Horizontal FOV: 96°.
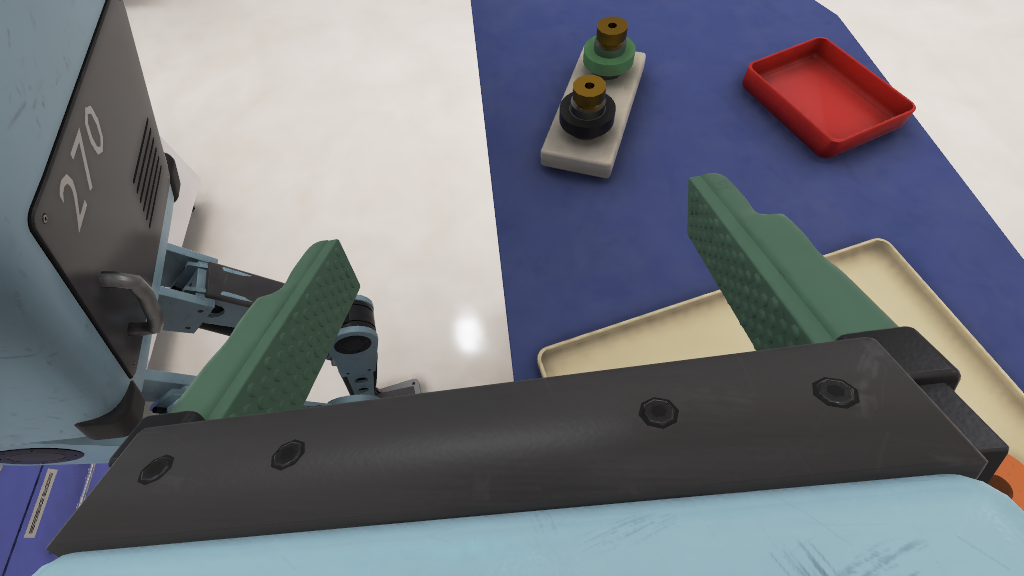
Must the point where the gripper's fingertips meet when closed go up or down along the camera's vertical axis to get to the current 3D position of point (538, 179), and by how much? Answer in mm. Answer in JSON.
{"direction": "up", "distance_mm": 91}

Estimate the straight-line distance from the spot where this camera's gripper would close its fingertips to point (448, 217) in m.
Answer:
1.463

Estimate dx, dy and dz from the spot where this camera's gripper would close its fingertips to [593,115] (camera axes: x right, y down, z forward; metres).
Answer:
(0.075, -0.140, 0.274)

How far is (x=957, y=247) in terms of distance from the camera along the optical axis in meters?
0.396

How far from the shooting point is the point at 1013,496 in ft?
0.956

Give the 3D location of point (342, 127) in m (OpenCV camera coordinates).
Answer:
(-0.664, -0.629, 1.831)

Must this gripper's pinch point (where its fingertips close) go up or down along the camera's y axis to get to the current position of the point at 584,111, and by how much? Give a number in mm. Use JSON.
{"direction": "up", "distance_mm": 143}

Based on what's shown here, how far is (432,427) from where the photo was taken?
6.4 cm

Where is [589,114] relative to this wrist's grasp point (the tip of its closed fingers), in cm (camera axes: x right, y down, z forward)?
(7.1, -14.1, 27.3)

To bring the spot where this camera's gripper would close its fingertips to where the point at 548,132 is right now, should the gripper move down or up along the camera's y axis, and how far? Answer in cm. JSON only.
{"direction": "up", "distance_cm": 13.7}

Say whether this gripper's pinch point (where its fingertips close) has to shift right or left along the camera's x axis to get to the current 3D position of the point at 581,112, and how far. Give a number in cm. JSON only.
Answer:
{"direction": "right", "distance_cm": 6.3}

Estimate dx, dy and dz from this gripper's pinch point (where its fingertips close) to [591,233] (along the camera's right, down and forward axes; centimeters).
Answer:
(7.3, -3.3, 27.6)

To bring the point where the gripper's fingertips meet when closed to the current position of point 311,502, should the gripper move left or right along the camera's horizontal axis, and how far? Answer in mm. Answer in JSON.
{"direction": "left", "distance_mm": 25}

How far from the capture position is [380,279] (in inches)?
58.33

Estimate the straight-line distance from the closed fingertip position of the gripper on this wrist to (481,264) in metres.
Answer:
1.336

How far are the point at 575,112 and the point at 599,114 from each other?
22 mm

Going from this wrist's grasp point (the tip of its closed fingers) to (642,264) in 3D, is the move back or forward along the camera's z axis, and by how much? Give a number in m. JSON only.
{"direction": "forward", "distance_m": 0.257}

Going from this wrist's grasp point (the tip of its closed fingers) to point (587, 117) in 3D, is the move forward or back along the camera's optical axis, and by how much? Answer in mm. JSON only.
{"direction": "forward", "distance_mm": 275}
